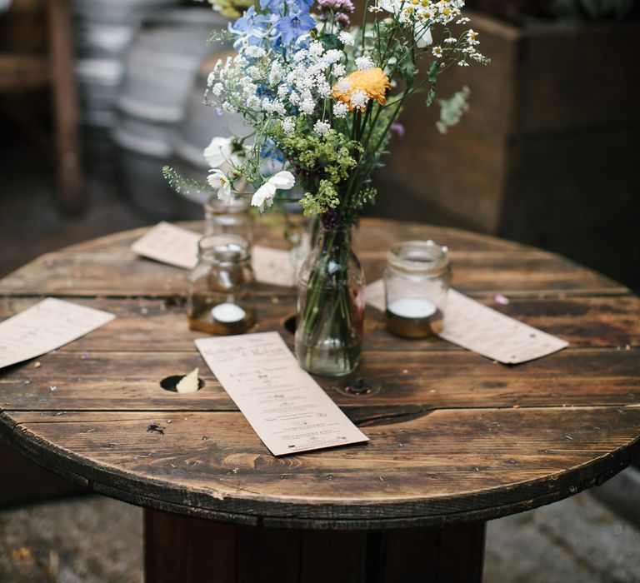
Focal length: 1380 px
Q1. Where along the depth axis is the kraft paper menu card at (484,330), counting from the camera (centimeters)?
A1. Close to 148.0 cm.

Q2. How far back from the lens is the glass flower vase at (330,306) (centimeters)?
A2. That's 135.5 cm.

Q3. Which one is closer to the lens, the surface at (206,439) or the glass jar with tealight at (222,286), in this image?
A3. the surface at (206,439)

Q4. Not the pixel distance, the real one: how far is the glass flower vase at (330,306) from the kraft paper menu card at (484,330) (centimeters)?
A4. Roughly 21.0 cm.

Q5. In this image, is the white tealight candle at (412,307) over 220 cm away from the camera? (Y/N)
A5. N

